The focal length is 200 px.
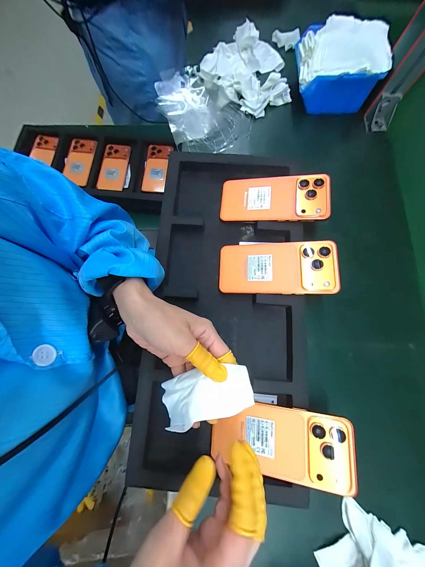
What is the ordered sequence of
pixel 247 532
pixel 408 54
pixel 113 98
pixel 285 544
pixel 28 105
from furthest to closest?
pixel 28 105
pixel 113 98
pixel 408 54
pixel 285 544
pixel 247 532

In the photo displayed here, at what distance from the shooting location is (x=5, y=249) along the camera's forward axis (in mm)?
165

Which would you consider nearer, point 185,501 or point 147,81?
point 185,501

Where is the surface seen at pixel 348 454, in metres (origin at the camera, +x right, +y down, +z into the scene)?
(0.150, 0.189, 0.220)

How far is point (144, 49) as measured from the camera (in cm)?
52.7

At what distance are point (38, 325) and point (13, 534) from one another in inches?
6.60

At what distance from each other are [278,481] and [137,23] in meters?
0.975

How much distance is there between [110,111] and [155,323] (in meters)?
0.945

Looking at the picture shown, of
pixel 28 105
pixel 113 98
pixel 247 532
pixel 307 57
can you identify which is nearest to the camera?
pixel 247 532

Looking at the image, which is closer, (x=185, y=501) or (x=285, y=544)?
(x=185, y=501)

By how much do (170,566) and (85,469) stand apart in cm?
17.2

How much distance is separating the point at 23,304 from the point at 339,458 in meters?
0.360

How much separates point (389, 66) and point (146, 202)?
1.772 ft

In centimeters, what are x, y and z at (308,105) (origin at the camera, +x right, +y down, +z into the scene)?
(17.8, -32.8, 36.7)

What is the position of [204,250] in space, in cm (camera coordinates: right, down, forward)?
(-1.2, -5.4, 32.7)

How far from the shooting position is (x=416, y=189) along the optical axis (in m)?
0.444

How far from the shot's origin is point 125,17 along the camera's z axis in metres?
0.523

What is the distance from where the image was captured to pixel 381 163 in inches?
14.68

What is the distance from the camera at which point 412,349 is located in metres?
0.286

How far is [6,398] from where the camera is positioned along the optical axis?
16.4 cm

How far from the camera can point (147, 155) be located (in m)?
0.604

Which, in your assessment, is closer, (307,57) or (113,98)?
(307,57)

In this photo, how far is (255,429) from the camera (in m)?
0.251
